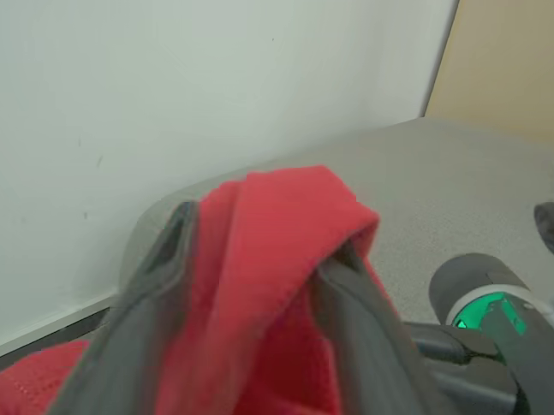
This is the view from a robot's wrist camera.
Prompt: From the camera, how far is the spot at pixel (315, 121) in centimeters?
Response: about 108.6cm

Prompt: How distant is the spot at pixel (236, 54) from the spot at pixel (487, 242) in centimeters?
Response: about 54.2cm

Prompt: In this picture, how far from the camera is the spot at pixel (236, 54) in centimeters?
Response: about 78.7cm

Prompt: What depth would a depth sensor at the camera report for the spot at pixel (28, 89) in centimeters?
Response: about 52.8cm

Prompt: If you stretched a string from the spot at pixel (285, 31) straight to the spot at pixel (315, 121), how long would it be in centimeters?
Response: about 27.8cm

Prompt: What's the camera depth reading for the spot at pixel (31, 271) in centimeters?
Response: about 63.5cm

